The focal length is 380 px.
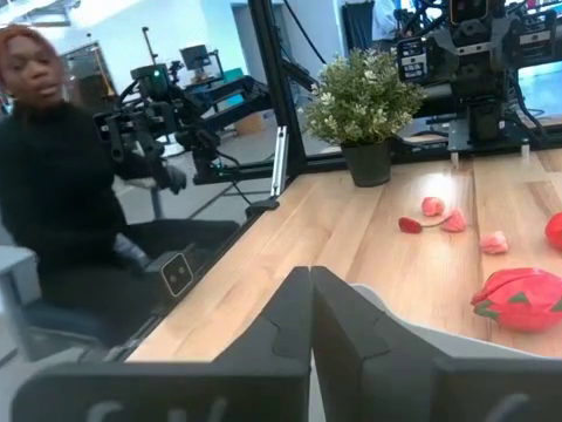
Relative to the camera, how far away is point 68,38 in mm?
4086

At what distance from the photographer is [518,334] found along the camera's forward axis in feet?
0.982

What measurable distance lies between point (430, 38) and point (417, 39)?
1.7cm

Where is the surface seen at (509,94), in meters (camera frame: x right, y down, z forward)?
(0.385, -0.196, 0.637)

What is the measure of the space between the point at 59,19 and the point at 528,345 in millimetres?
5033

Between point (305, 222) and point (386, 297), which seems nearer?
point (386, 297)

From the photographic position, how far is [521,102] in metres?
0.666

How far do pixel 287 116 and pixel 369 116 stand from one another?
226 mm

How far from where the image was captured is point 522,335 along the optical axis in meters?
0.297

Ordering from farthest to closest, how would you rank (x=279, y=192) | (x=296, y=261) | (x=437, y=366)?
(x=279, y=192) > (x=296, y=261) > (x=437, y=366)

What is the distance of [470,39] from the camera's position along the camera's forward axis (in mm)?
491

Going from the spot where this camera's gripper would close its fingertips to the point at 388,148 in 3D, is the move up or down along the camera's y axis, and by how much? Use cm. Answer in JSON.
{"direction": "up", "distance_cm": 12.4}

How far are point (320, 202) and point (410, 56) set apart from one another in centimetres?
26.3

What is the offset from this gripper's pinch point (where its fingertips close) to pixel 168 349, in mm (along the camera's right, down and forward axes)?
(-125, 123, 276)

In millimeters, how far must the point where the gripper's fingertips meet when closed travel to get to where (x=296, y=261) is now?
383

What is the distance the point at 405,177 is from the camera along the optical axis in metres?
0.672

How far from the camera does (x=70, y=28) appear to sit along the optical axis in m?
4.070

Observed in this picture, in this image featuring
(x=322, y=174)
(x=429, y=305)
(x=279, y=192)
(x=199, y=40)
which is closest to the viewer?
(x=429, y=305)

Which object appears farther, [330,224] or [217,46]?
[217,46]

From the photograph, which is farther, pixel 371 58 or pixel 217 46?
pixel 217 46

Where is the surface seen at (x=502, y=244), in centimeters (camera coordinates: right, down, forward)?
(23.4, 3.5, 40.0)

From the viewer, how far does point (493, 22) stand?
469 millimetres

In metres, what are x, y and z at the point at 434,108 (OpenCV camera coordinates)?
(0.368, -0.245, 0.906)

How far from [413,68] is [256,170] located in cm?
42.2

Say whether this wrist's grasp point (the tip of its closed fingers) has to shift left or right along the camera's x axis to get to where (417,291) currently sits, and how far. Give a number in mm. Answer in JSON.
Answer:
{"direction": "right", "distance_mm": 127}

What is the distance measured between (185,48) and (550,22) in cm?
451.6

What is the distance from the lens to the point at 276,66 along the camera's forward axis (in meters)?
0.715
